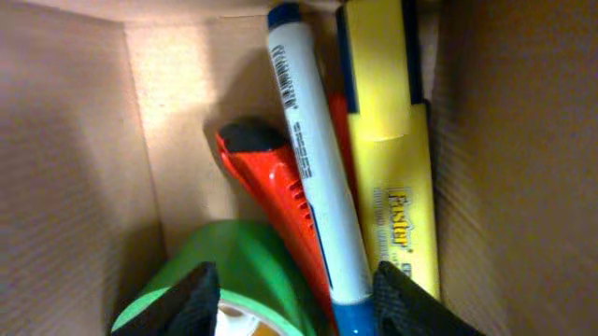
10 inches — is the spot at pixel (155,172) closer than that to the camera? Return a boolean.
true
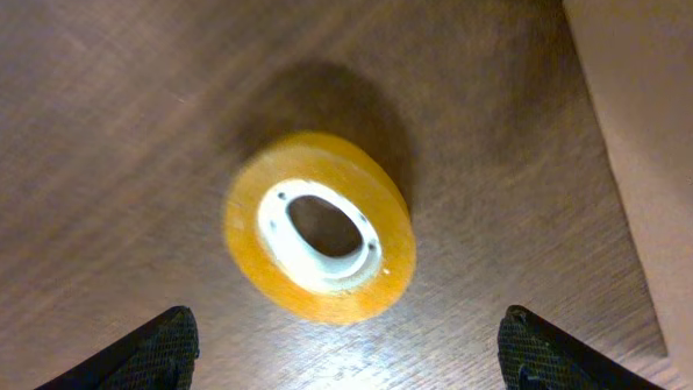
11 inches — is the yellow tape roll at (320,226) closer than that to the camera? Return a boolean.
true
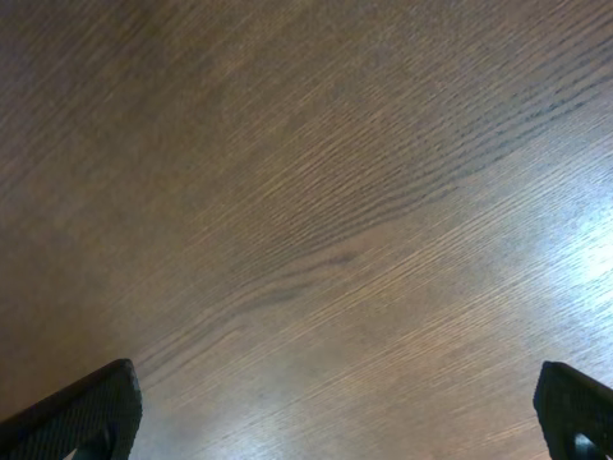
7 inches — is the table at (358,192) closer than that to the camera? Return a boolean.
false
